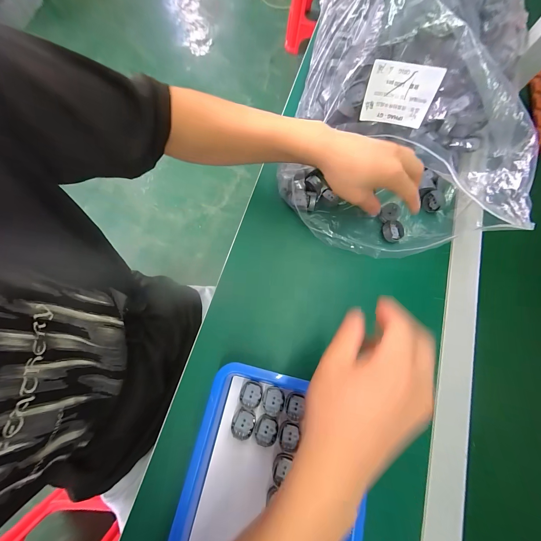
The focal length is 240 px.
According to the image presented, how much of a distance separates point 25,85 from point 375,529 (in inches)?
33.70

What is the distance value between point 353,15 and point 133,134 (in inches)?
12.55

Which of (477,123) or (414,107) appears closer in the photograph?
(414,107)

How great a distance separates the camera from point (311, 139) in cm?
26.0

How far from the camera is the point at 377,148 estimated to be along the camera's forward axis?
0.26 m

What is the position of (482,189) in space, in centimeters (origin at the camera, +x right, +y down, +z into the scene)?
(25.2, -9.6, 28.4)

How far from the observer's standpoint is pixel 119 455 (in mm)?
344

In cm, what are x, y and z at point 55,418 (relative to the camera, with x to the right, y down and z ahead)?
(-18.8, 13.0, 20.9)

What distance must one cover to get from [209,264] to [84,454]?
0.82m

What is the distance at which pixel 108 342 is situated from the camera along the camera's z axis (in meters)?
0.26

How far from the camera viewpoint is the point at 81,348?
240 millimetres

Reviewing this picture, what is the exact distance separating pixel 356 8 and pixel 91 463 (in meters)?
0.70

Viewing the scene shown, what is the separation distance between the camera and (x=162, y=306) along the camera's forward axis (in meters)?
0.38

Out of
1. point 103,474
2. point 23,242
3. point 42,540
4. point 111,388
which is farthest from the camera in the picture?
point 42,540

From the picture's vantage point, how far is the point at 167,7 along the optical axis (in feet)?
4.83

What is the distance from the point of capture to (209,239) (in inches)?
45.27

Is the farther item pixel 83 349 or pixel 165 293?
pixel 165 293

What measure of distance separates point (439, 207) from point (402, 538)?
0.64 metres

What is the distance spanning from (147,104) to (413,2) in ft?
1.04

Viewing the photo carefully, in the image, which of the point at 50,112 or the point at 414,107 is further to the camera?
the point at 414,107

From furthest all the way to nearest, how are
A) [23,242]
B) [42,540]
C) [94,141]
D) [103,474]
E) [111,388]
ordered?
1. [42,540]
2. [103,474]
3. [111,388]
4. [94,141]
5. [23,242]

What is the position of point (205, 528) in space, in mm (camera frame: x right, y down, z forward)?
(-63, 250, 232)

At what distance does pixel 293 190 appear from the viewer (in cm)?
33.2
